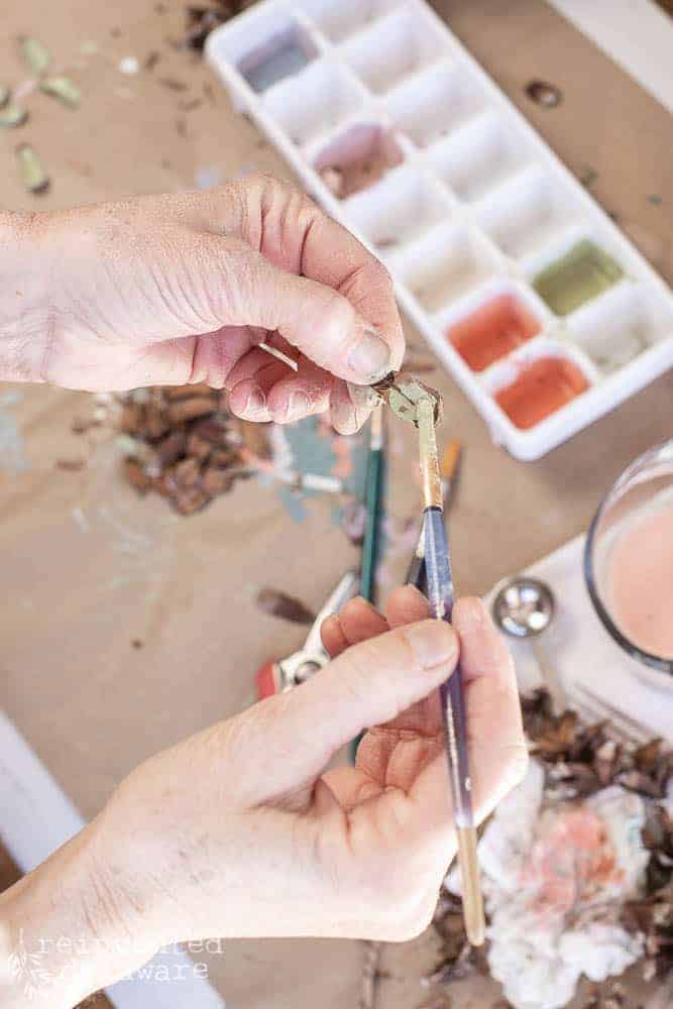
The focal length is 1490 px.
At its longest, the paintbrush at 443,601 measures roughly 18 cm.
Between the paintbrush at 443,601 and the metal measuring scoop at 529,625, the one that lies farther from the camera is the metal measuring scoop.
